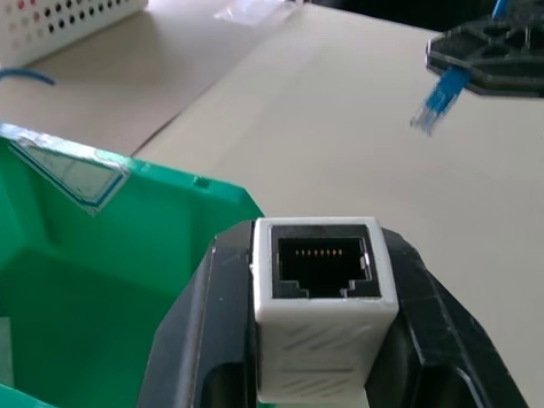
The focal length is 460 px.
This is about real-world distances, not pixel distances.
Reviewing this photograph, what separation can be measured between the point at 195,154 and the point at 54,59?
0.688 ft

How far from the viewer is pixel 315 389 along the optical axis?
76 mm

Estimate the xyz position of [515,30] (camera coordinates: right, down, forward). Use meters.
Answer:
(0.094, -0.067, 0.176)

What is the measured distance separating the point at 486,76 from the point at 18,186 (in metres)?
0.217

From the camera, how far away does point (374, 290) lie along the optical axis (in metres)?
0.066

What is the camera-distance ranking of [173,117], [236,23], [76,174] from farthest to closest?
[236,23] → [173,117] → [76,174]

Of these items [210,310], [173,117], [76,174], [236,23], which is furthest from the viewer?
[236,23]

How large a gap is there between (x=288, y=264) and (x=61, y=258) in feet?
0.666

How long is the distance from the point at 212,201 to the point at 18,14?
0.329 m

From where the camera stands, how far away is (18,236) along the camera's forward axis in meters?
0.237

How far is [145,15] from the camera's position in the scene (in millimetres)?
558

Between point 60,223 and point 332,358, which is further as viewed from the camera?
point 60,223

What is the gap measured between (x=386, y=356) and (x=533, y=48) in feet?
0.496

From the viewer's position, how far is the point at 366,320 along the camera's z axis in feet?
0.212

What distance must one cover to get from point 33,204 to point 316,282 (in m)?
0.197

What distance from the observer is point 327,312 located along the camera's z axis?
64 millimetres

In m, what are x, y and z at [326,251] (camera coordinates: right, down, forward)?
(0.009, 0.008, 0.075)

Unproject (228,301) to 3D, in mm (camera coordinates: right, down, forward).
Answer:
(-6, 14, 64)

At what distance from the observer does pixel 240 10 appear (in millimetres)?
603

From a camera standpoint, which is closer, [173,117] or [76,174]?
[76,174]

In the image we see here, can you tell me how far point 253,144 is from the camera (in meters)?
0.365

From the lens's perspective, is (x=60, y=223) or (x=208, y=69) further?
(x=208, y=69)

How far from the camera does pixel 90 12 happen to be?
47.2 centimetres
